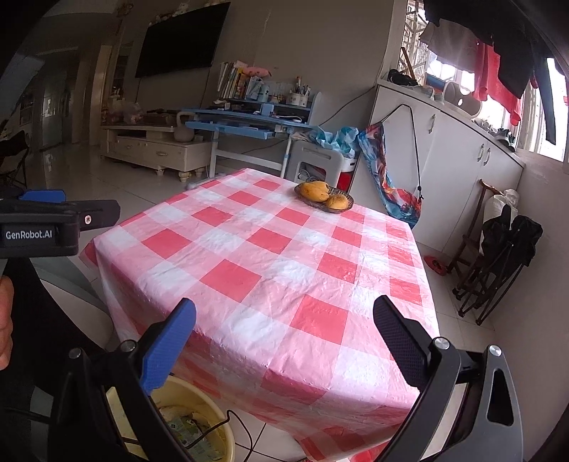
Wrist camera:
measured depth of the surface at (x=378, y=159) (centimetres) = 112.2
farthest of the surface at (x=236, y=401) and the surface at (x=186, y=73) = surface at (x=186, y=73)
farther from lens, the surface at (x=120, y=279) or the surface at (x=270, y=120) = surface at (x=270, y=120)
measured depth of the surface at (x=190, y=156) (centimetres) = 145.7
depth of the surface at (x=257, y=63) (centimetres) = 130.0
